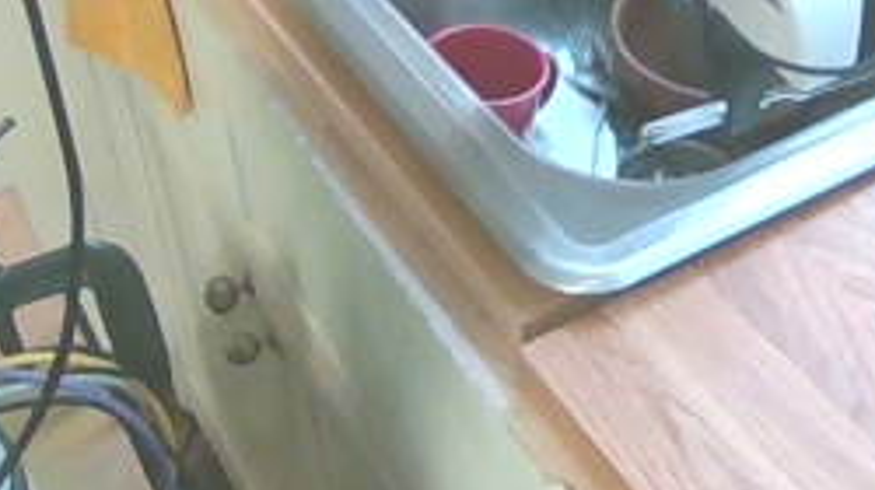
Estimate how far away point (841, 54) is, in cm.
78.0
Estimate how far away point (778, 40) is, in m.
0.79
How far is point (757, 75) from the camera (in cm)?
87.8
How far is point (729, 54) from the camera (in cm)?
87.8
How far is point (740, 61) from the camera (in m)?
0.87
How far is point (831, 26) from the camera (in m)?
0.77
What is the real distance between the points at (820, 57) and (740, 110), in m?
0.13
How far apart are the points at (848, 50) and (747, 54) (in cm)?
9.0
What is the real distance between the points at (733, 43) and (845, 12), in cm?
11.4
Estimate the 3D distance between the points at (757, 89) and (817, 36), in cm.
12.8
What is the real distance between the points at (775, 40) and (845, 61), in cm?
4.2
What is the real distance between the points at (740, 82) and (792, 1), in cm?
13.1
